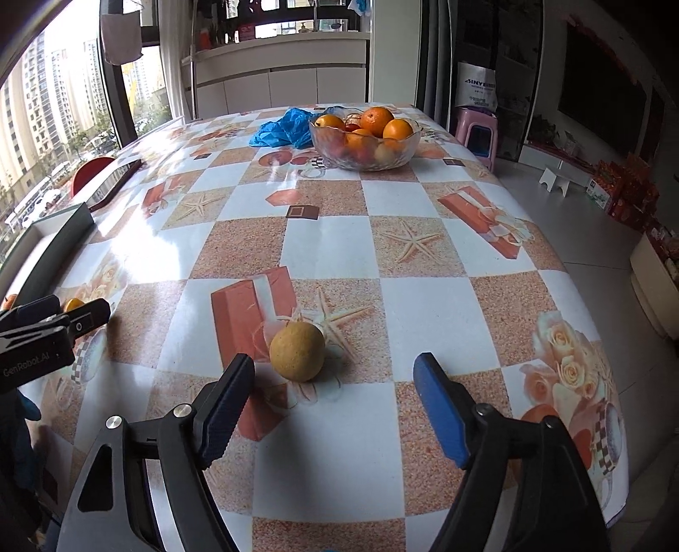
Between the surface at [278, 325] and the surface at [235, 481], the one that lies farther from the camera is the surface at [278, 325].
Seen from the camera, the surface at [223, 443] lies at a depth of 7.1 cm.
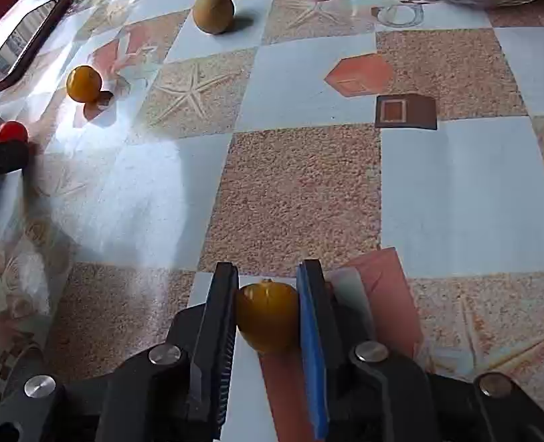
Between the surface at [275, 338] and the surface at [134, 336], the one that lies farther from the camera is the surface at [134, 336].
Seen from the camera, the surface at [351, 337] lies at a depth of 8.9 cm.
